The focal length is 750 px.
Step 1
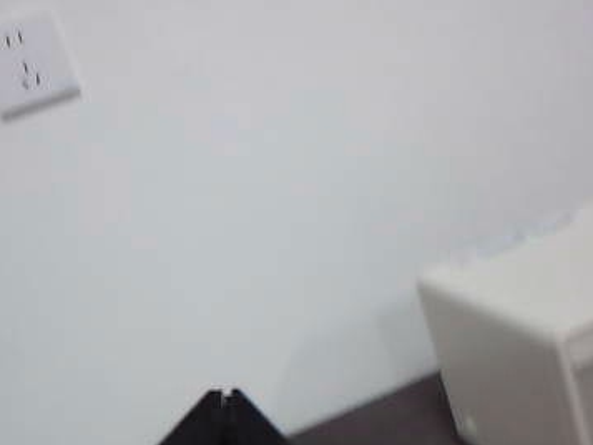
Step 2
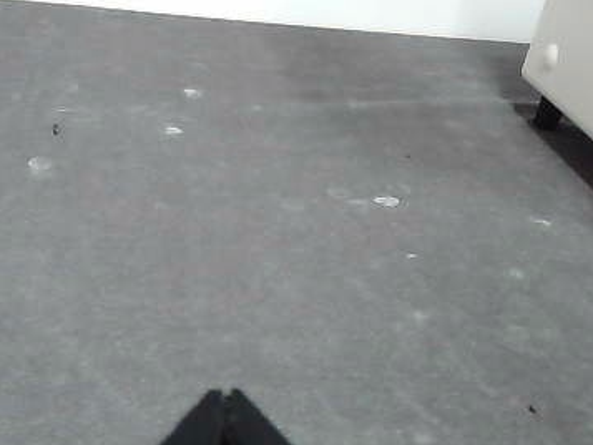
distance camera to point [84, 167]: 43.7 centimeters
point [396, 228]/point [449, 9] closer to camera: Point [396, 228]
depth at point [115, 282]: 34.5 centimeters
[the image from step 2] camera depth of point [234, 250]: 38.7 centimeters
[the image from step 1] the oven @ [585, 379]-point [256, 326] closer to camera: The oven @ [585, 379]
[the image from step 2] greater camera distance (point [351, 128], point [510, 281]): Point [351, 128]
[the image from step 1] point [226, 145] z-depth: 83.8 centimeters
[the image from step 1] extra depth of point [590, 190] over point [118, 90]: 20.0 centimeters
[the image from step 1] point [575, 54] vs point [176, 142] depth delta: 14.0 centimeters
